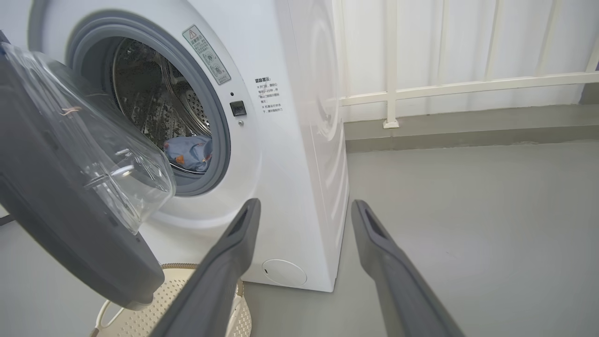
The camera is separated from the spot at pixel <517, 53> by 864 mm.
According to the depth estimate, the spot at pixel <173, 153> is 518 mm from the camera.
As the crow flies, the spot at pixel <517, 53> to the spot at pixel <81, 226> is 1333 mm.
